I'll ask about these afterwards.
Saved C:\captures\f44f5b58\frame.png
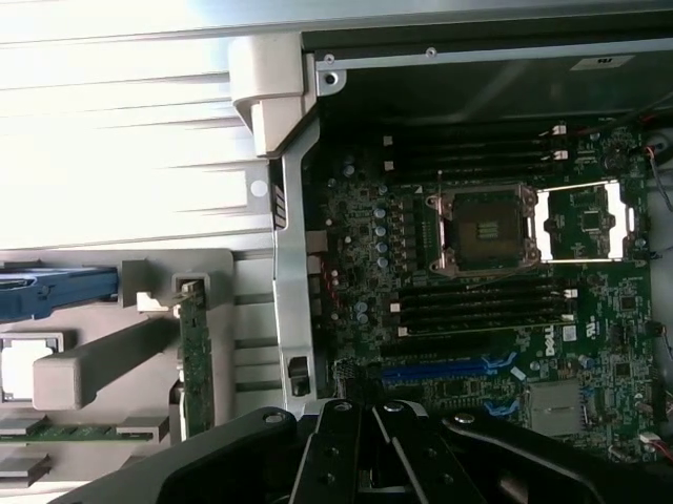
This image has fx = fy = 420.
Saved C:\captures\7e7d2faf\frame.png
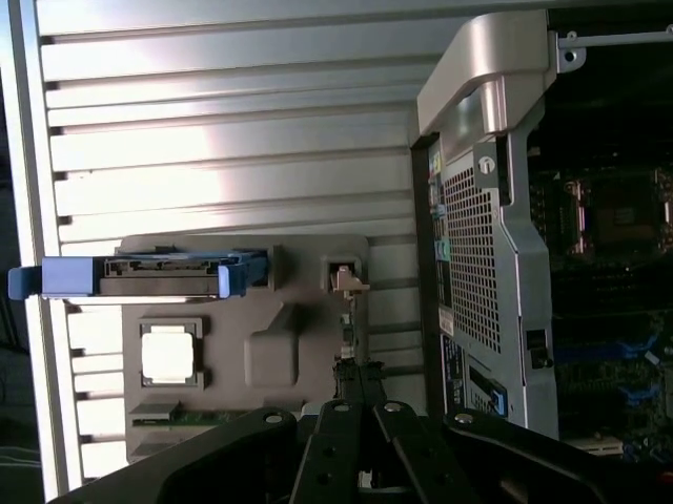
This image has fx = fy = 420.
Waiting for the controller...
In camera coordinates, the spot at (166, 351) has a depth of 35.0 centimeters.
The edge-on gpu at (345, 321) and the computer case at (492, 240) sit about 13.6 centimeters from each other.
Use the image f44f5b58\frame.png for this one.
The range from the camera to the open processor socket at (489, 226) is 35.0 centimeters.
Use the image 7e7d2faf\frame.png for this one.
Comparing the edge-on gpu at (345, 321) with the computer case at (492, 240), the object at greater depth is the edge-on gpu.
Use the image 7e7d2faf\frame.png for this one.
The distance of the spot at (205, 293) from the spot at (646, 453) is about 40.0 centimeters.
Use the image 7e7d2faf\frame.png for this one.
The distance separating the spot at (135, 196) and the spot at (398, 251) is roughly 24.1 centimeters.
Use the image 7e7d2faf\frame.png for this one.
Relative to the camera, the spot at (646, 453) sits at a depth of 35.9 centimeters.
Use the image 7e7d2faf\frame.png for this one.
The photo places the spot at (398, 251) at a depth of 37.2 centimeters.
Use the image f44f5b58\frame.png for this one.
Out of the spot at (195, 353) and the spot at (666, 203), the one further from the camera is the spot at (666, 203).
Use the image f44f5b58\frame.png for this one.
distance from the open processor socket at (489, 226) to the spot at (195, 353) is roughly 25.8 centimeters
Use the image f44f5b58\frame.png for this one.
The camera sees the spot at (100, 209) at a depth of 36.8 centimeters.
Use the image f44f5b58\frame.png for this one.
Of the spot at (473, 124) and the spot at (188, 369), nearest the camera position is the spot at (188, 369).
